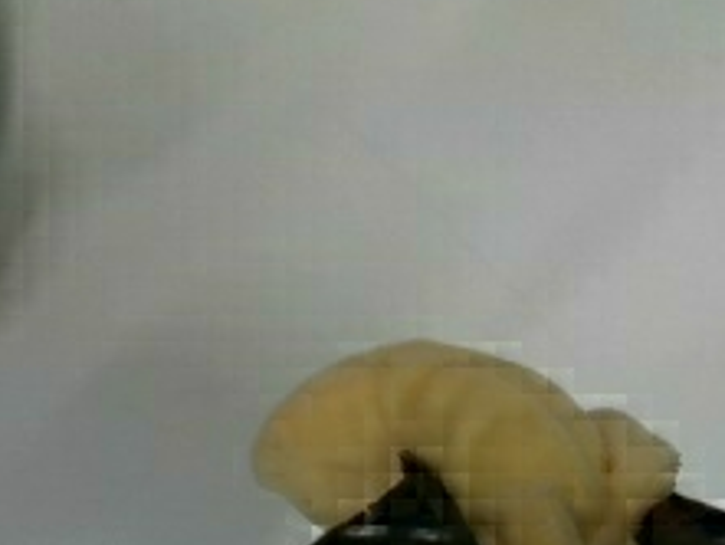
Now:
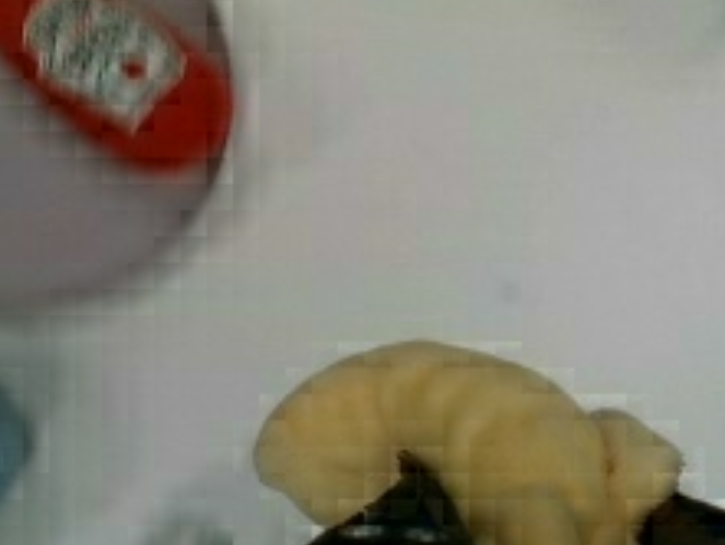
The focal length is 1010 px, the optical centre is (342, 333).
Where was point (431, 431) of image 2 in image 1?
moved
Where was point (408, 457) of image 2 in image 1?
moved
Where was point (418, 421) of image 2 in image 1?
moved
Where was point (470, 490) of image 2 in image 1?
moved
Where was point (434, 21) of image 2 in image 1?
out of view
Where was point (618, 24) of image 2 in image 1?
out of view
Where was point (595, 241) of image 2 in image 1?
out of view
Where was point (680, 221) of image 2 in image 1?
out of view
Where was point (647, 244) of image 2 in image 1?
out of view
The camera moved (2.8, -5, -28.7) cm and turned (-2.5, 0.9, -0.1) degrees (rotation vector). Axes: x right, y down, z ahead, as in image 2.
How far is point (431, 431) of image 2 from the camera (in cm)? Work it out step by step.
Same point in image 1: it moved, so can't triangulate
Estimated depth: about 16.8 cm
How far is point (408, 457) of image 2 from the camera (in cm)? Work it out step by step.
Same point in image 1: it moved, so can't triangulate
Estimated depth: about 17.0 cm
